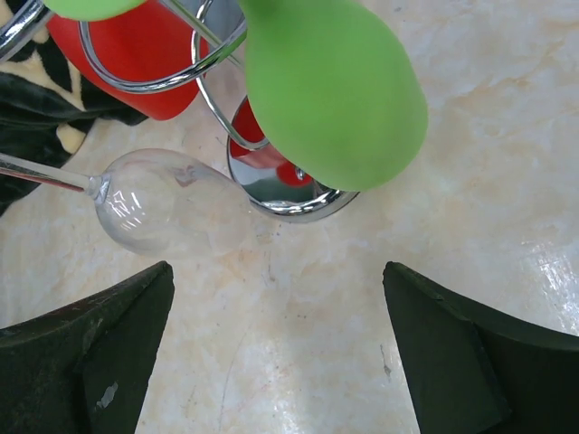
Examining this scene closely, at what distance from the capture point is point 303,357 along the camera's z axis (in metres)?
0.293

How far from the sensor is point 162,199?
199 mm

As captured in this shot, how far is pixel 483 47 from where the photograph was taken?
264 millimetres

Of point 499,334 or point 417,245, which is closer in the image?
point 499,334

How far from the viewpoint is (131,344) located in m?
0.107

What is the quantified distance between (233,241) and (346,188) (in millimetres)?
109

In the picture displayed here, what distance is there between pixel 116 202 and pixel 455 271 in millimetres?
226

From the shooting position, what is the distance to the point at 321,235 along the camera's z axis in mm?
302

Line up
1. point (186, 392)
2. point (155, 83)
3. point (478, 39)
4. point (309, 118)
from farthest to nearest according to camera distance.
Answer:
1. point (186, 392)
2. point (478, 39)
3. point (155, 83)
4. point (309, 118)

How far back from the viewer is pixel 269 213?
12.67 inches

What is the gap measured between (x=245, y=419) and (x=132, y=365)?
0.791 ft

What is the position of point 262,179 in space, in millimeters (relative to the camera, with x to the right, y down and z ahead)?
(-24, -37, 320)

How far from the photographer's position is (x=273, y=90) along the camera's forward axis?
0.135 m

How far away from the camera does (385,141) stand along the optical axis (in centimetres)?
16.1

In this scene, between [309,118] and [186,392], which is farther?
[186,392]

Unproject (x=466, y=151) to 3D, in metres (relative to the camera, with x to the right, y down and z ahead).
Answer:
(0.130, -0.050, 0.259)

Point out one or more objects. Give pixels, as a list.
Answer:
- wine glass rack (289, 194)
- green wine glass (335, 90)

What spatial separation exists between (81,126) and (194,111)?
0.187 meters
